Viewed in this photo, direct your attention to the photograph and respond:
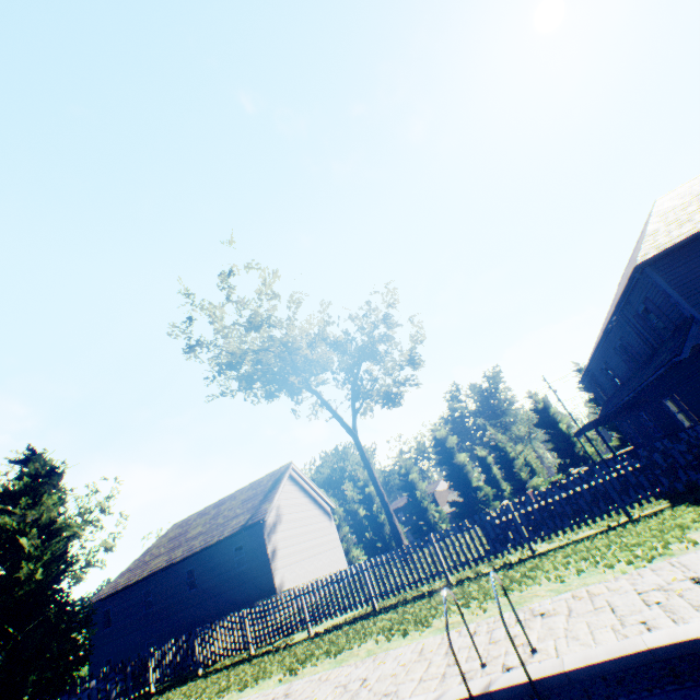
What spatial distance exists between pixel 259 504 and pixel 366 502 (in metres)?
17.4

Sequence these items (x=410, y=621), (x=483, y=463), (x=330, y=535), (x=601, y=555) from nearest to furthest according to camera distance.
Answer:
(x=601, y=555), (x=410, y=621), (x=330, y=535), (x=483, y=463)

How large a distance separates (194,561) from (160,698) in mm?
17657

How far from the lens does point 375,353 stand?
2753 cm

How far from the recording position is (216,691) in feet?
30.2

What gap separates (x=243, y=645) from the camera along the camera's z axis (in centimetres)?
1296

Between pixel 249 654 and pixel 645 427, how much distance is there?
2568 cm

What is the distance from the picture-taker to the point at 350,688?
564 cm

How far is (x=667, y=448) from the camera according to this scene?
30.8 feet

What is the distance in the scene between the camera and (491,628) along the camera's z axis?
564cm

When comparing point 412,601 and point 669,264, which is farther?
point 669,264

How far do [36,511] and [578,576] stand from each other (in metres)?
22.2

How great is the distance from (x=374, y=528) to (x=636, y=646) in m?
41.4

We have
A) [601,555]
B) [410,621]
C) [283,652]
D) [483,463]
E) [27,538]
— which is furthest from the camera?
[483,463]

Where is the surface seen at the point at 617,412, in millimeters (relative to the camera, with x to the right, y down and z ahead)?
(16941, 3984, 22172)

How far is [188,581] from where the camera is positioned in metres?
27.1

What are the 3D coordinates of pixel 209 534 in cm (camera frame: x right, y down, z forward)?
(-1146, 1502, 2853)

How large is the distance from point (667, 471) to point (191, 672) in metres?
19.3

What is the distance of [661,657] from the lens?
338cm

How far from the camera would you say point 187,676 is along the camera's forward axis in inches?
539

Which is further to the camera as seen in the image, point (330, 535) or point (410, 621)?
point (330, 535)

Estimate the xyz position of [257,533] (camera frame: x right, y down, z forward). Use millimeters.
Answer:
(-6762, 13405, 25609)
